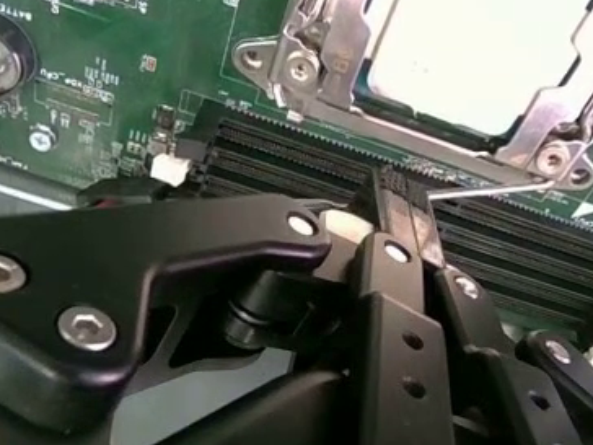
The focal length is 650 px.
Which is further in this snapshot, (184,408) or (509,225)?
(509,225)

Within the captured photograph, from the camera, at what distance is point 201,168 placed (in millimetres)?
172

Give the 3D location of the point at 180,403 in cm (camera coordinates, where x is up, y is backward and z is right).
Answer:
(-4.6, -16.4, -3.0)

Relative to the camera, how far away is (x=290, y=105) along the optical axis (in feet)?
0.55

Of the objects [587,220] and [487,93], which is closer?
[487,93]

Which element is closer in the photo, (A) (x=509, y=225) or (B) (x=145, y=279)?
(B) (x=145, y=279)

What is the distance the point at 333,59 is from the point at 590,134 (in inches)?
2.67

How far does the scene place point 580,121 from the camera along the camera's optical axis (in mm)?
159

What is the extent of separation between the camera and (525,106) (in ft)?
0.51

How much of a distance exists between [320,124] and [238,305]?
7.9cm

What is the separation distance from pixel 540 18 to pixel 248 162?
0.08 meters

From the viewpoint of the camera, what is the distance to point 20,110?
0.19 metres

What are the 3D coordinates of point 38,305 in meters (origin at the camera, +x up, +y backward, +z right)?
(-0.009, -0.073, -0.029)

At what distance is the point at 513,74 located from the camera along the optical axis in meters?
0.15

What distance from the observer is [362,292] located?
105 mm

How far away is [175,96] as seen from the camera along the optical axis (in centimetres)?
17.6

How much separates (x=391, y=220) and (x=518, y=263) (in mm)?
75

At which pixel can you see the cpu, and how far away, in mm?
(487, 28), 143 mm
